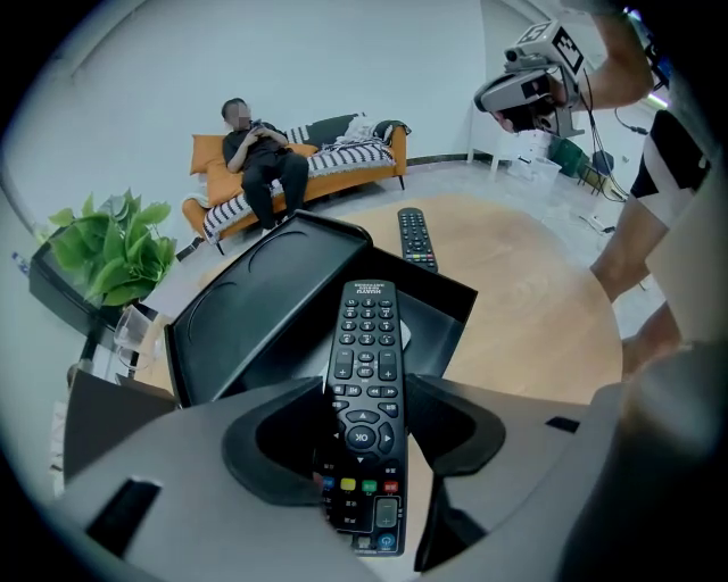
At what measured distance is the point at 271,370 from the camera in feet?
0.474

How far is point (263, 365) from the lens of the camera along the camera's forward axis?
0.132m

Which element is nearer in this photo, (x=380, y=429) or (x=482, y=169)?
(x=380, y=429)

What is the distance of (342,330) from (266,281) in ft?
0.366

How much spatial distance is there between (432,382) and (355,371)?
43 mm

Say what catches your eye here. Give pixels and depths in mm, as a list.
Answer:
- open black container (439, 310): 192 mm
- remote (366, 375): 94 mm

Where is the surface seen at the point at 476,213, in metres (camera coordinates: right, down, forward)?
(0.234, -0.167, 0.299)

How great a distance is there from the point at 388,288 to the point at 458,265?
165 millimetres

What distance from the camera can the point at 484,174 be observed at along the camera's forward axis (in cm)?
147.9

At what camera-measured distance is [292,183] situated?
94.7 centimetres

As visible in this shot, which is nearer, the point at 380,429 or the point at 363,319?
the point at 380,429

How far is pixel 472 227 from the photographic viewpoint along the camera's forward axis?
271 millimetres

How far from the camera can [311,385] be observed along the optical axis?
3.07 inches

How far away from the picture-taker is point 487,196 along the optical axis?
1191 mm

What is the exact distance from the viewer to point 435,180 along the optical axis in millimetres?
1433

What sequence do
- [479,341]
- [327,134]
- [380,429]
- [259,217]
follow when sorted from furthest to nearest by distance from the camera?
[327,134] > [259,217] > [479,341] > [380,429]

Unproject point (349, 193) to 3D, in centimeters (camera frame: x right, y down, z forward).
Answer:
(-11.7, -91.9, 144.8)

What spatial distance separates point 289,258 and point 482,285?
0.244 metres
